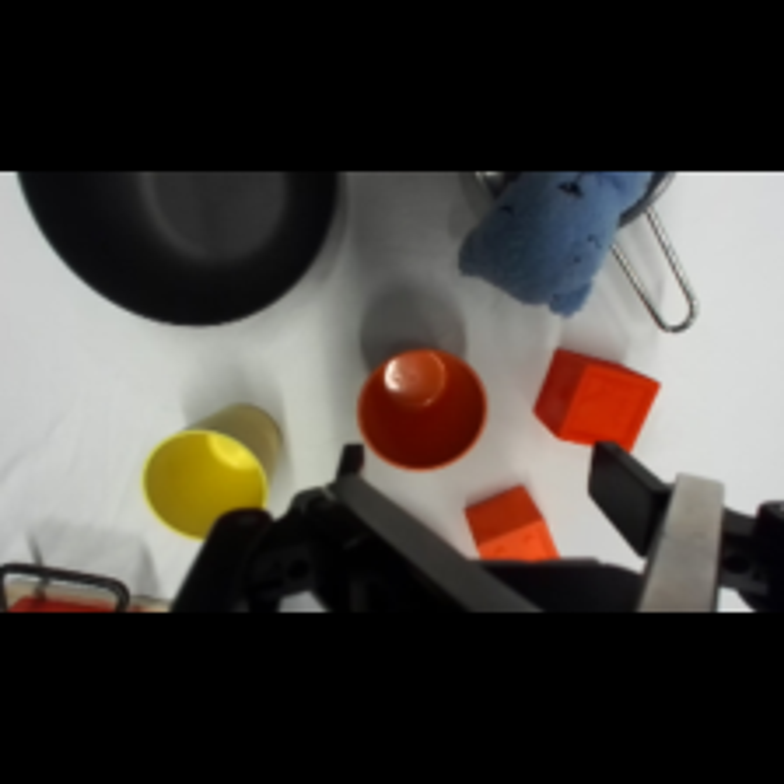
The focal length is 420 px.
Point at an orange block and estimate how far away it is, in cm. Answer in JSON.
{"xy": [586, 400], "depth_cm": 28.6}
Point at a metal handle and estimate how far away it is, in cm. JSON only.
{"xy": [652, 215], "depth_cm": 26.1}
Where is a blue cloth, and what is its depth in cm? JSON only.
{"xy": [544, 239], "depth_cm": 21.6}
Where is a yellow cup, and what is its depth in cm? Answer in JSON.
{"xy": [225, 463], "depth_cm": 33.8}
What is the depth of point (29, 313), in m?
0.309
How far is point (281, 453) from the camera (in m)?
0.343
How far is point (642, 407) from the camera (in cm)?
28.8
